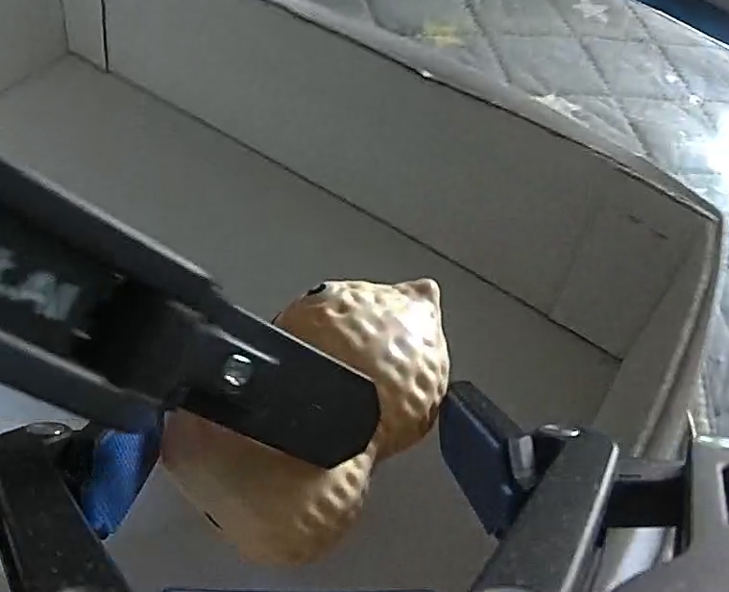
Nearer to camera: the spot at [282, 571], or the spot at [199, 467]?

spot at [199, 467]

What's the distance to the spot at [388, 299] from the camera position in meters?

0.143

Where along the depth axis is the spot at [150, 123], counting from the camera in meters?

0.279

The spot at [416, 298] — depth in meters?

0.147

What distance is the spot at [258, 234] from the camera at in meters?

0.248

